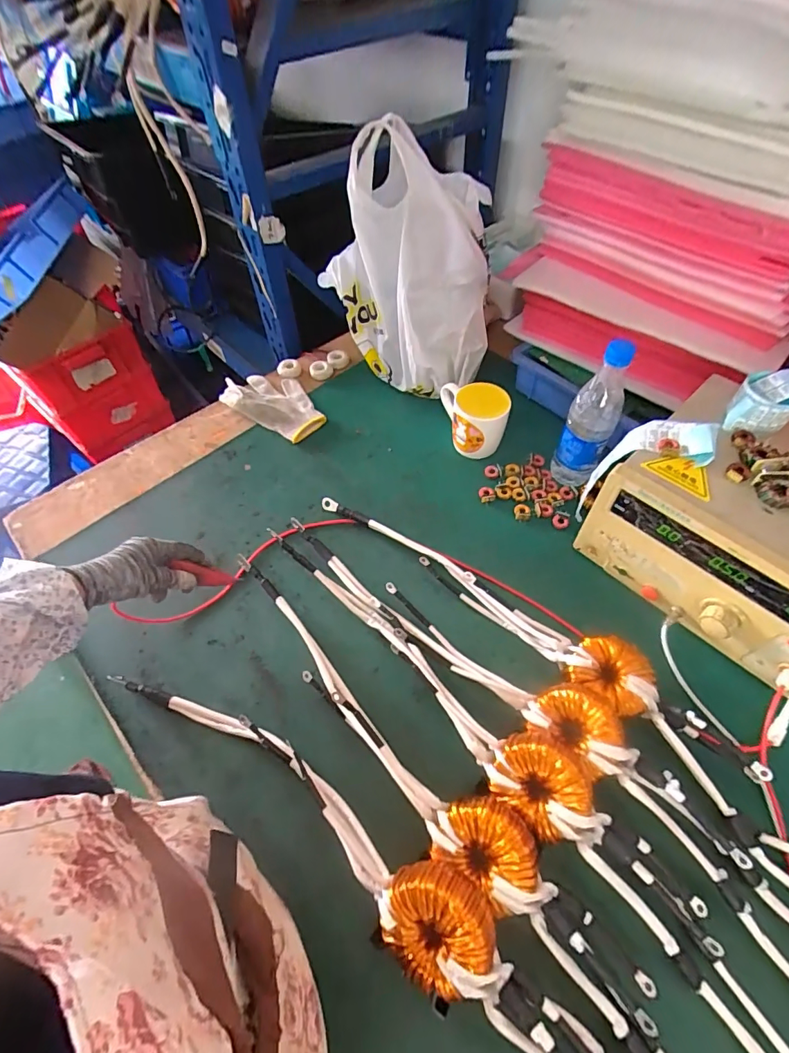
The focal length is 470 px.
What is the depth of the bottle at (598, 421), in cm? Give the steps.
Opposite edges: (626, 340), (563, 484)
Real span ≈ 21.9 cm
Apparent span = √((626 − 563)² + (484 − 340)²) = 157 px
Distance = focal length × real span ÷ apparent span = 470 × 21.9 ÷ 157 = 65.6 cm
